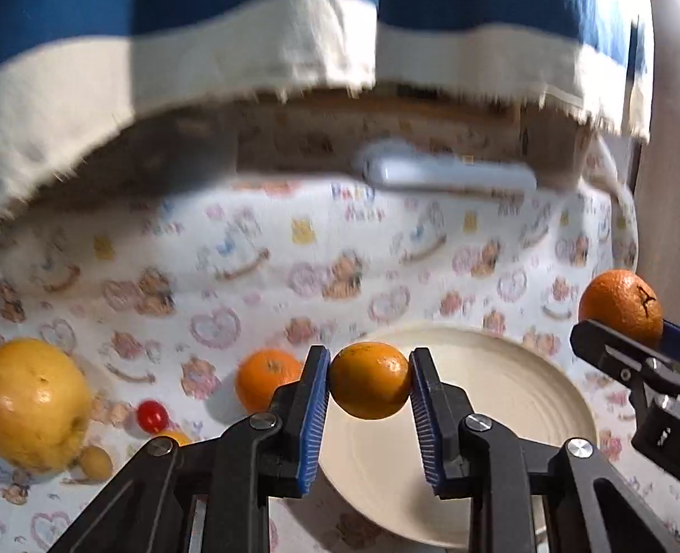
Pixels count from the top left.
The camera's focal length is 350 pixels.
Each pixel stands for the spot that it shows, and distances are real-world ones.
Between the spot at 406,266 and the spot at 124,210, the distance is 20 centimetres.
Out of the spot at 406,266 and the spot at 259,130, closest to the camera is the spot at 406,266.
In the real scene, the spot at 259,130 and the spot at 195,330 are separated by 19 centimetres, point to point.
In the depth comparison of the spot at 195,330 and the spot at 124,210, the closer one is the spot at 124,210.
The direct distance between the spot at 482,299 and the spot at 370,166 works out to 16 centimetres.
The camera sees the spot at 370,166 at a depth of 23 centimetres.
